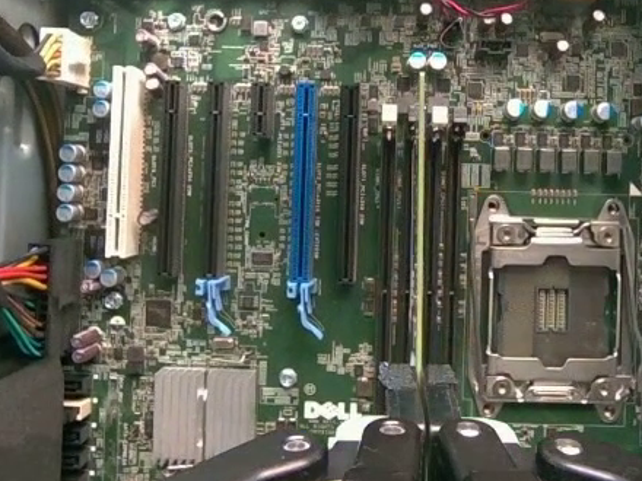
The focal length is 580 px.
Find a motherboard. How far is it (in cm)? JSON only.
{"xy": [324, 191], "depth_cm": 26.9}
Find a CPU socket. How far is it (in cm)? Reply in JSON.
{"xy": [552, 289], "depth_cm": 26.5}
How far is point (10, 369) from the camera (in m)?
0.220
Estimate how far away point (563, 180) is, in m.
0.269
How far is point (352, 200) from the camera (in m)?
0.264
